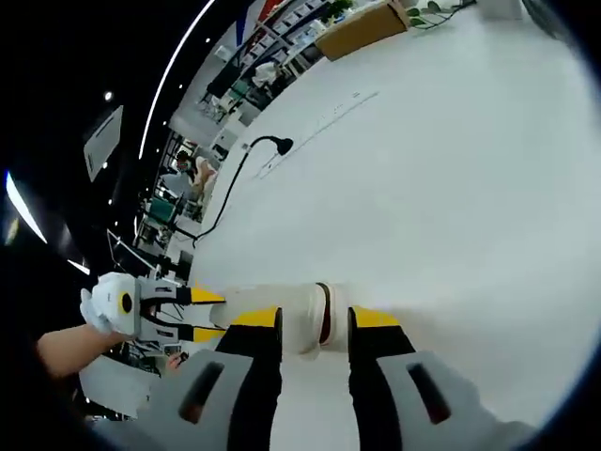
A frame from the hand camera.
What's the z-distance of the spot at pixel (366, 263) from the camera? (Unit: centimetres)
16.0 cm
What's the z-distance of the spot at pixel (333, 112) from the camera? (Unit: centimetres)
31.9 cm
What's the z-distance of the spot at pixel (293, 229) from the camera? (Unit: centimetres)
25.4 cm
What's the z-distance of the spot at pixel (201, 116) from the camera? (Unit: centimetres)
483.4 cm
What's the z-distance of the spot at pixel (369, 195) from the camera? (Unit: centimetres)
18.7 cm
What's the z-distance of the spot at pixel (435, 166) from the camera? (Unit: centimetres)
14.5 cm
